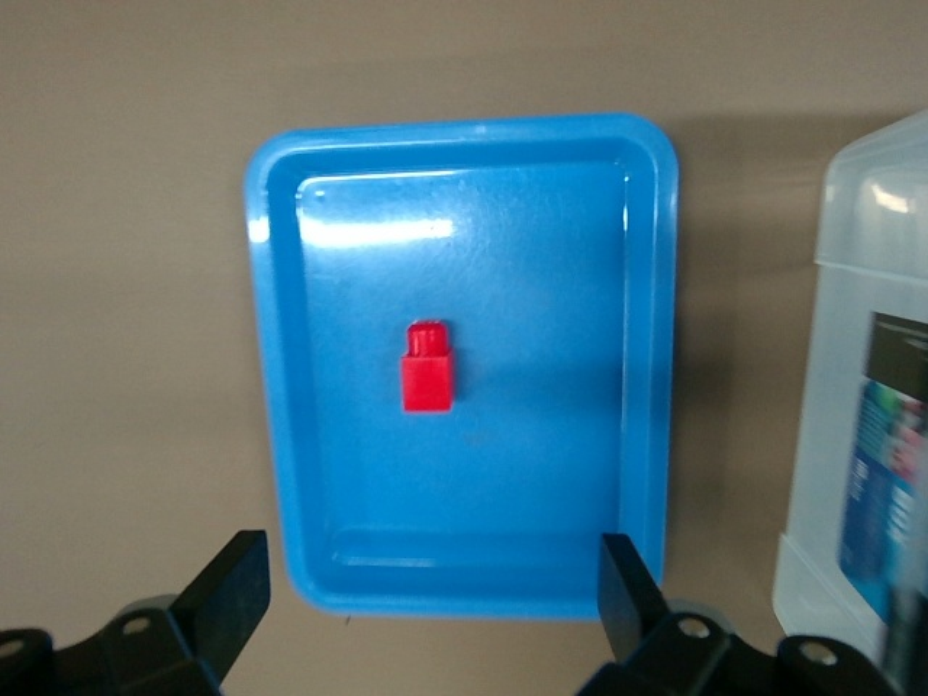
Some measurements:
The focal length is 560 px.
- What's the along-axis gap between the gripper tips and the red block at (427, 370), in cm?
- 19.5 centimeters
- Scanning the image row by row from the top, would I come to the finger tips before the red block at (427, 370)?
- no
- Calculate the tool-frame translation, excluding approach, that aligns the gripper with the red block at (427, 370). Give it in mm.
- 16 millimeters to the left; 35 millimeters up
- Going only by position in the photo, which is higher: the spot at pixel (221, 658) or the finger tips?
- the finger tips
